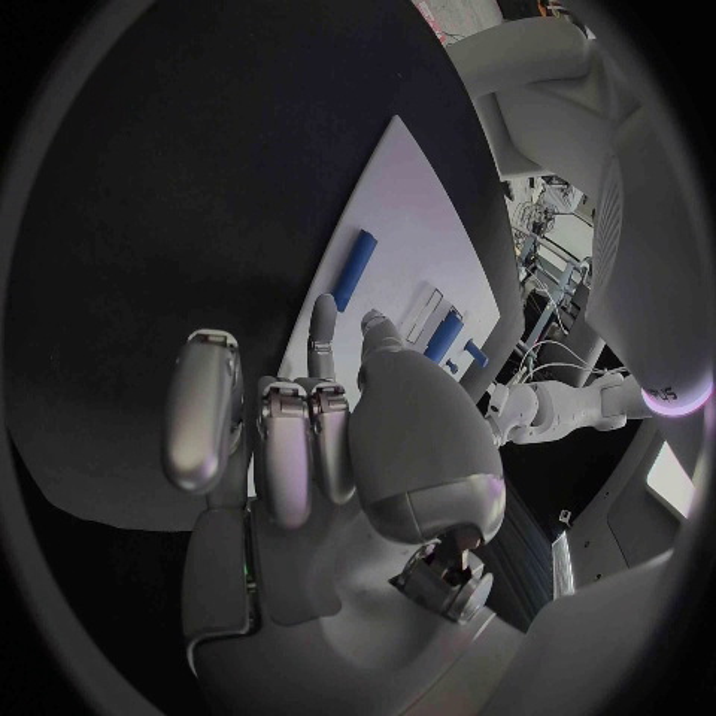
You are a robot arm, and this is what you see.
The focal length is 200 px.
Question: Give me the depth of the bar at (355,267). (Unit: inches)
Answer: 5.2

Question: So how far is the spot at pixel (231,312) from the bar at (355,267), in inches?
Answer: 3.5

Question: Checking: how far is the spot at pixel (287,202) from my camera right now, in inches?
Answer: 4.2

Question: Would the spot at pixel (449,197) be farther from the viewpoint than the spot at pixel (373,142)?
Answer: Yes

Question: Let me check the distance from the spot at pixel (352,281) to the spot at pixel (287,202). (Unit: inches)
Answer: 2.4

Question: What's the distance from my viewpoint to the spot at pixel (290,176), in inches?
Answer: 3.9

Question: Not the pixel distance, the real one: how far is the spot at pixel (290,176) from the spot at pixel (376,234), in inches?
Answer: 2.8

